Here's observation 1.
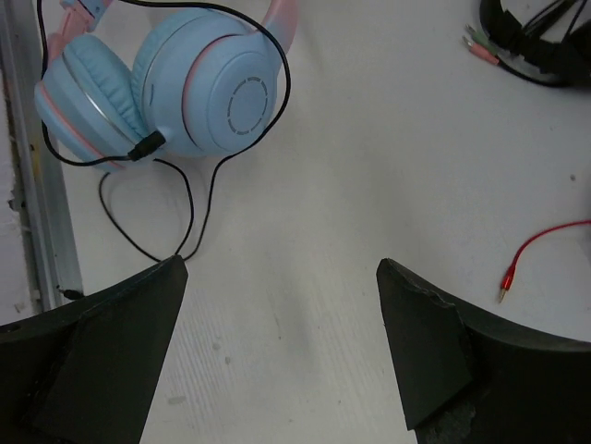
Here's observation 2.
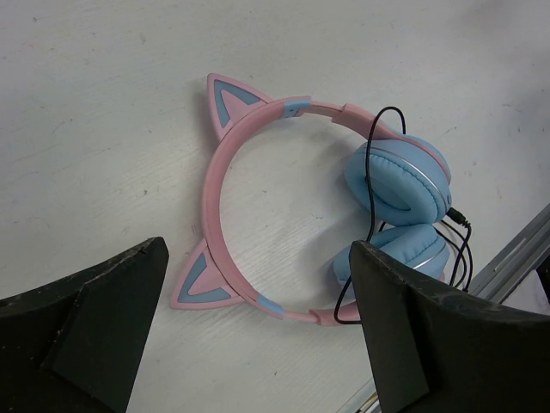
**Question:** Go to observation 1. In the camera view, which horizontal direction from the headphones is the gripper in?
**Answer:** Right.

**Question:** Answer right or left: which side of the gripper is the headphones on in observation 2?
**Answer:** Right.

